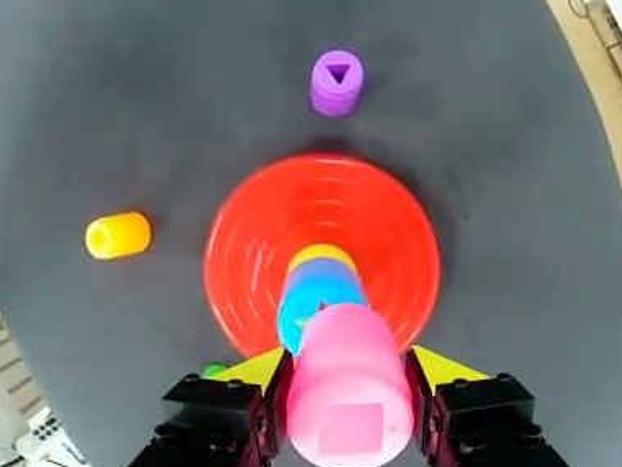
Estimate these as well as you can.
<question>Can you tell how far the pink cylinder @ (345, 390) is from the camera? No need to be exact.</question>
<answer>3 inches.</answer>
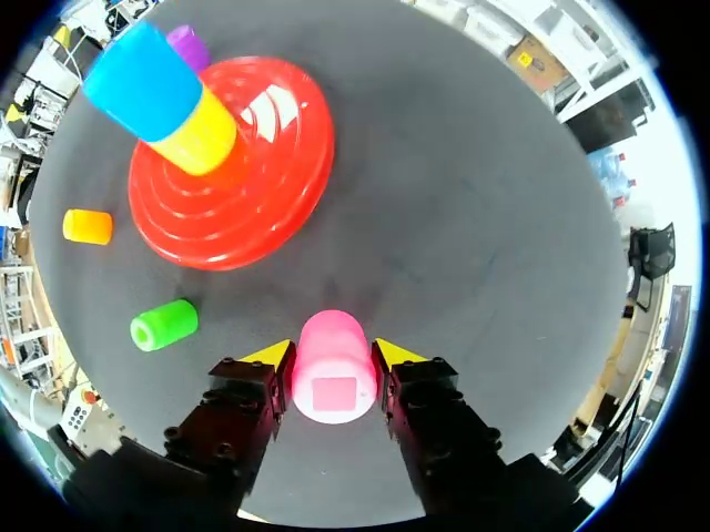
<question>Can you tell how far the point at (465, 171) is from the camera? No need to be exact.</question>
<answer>6 inches.</answer>
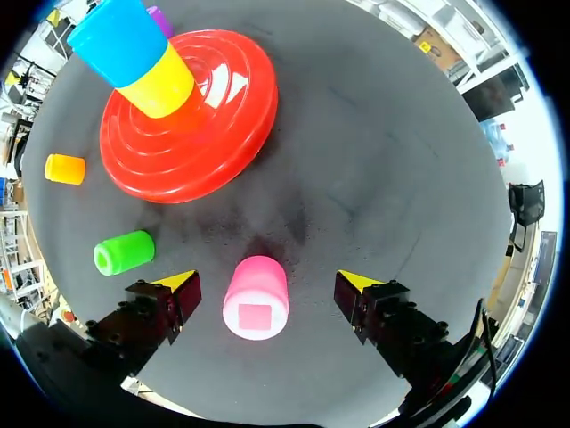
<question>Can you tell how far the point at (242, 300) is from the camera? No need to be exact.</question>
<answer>3 inches.</answer>
